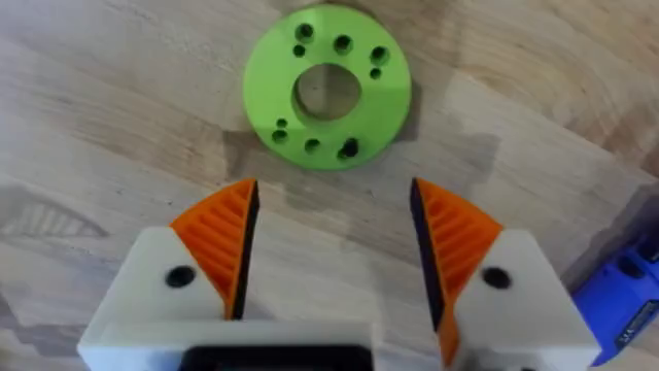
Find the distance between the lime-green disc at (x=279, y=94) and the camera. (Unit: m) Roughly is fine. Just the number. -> 0.19
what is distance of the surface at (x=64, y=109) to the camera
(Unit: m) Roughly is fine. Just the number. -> 0.22
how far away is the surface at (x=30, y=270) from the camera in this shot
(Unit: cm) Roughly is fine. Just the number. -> 28
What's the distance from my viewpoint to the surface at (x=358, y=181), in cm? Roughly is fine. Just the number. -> 25
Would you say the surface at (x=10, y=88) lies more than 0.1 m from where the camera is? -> Yes.
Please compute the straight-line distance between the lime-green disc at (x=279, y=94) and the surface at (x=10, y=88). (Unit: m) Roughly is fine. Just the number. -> 0.16
